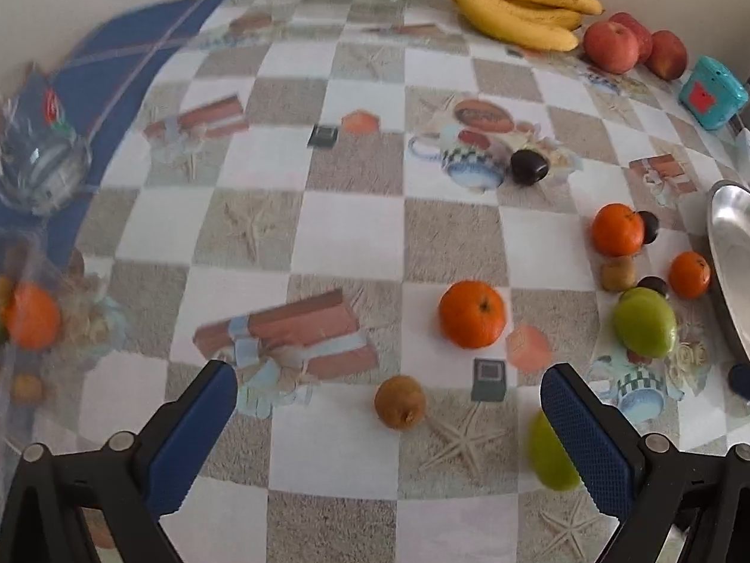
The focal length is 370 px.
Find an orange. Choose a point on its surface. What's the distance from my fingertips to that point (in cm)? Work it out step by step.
Where the fingertips would meet: pixel (385, 351), depth ≈ 13.1 cm
Orange: pixel (471, 314), depth ≈ 17.6 cm
Ahead = object depth - fingertip depth = 17.6 - 13.1 = 4.5 cm
Right of the fingertips ≈ 4.2 cm
Down from the fingertips ≈ -0.6 cm
Straight-line distance = sqrt(ahead^2 + right^2 + down^2) = sqrt(4.5^2 + 4.2^2 + (-0.6)^2) = 6.2 cm
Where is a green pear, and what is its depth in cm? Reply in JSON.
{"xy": [550, 454], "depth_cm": 14.4}
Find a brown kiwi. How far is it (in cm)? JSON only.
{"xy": [399, 401], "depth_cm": 15.9}
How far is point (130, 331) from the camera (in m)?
0.182
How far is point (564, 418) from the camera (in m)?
0.089
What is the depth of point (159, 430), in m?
0.067
